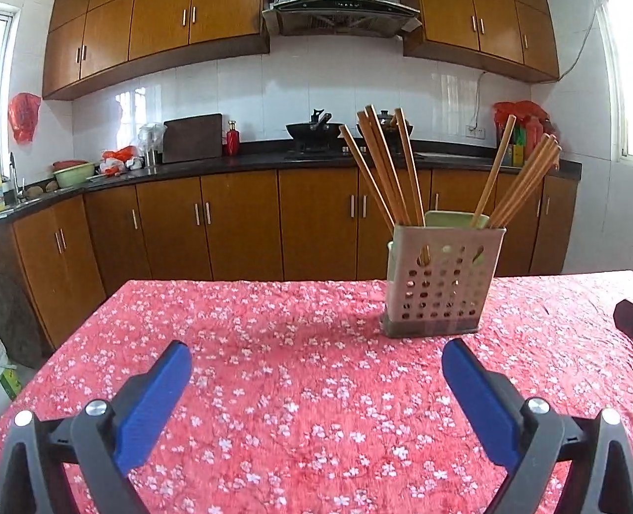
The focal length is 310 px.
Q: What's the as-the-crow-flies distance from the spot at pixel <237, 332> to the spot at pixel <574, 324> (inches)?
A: 19.8 in
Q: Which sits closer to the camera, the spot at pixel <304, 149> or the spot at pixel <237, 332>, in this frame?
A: the spot at pixel <237, 332>
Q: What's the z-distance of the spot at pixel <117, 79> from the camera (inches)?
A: 60.0 in
